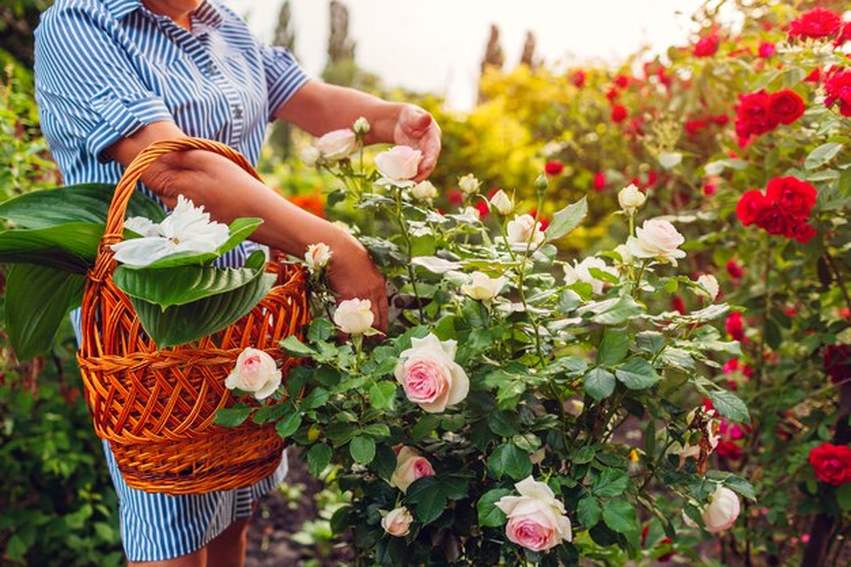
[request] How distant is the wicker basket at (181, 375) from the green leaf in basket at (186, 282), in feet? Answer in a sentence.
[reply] My estimate is 0.4 feet.
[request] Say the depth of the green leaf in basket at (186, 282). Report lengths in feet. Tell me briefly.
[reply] 4.5 feet, roughly.
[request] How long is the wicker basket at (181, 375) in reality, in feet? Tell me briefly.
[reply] 1.4 feet.
